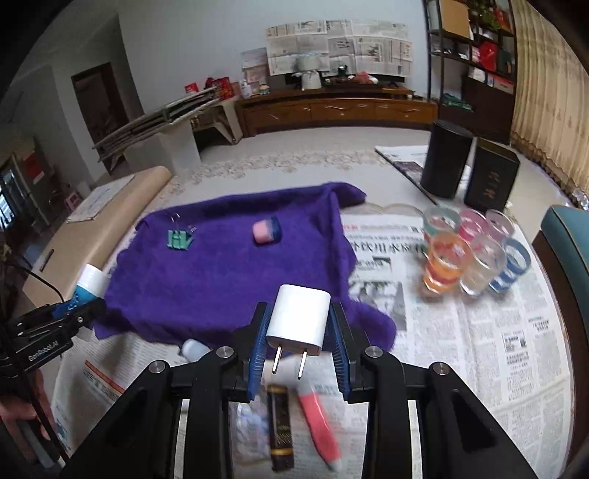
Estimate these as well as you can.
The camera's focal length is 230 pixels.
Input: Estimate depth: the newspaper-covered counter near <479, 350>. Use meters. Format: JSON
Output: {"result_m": 0.156}
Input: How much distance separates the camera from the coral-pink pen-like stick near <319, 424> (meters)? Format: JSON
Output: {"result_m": 0.138}
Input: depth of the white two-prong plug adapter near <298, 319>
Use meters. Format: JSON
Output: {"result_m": 0.101}
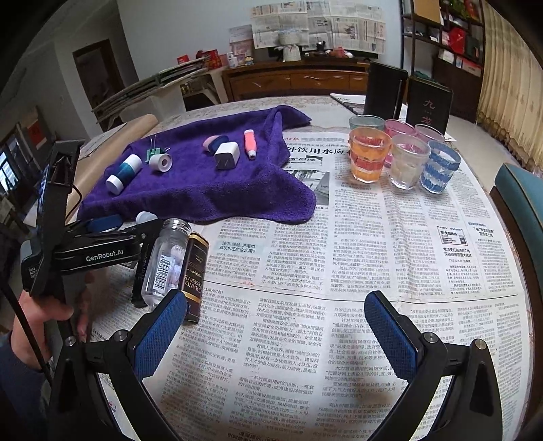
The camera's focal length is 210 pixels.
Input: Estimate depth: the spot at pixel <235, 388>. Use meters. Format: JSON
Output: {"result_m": 0.112}
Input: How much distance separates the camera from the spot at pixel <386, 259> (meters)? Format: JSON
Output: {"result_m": 0.158}
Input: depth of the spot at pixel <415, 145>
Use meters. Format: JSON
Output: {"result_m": 0.182}
